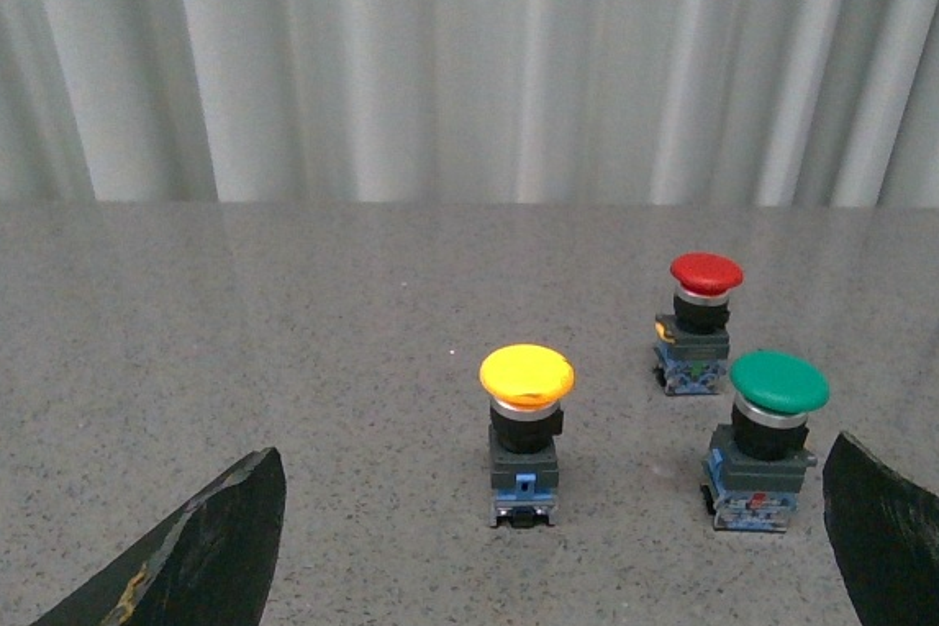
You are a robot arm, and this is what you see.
In the photo, the green button near (x=780, y=382) is found to the right of the gripper.
The approach-axis offset between the TCP and the green button near (x=780, y=382) is 0.128 metres.
The yellow button near (x=525, y=374) sits 0.265 metres from the camera.
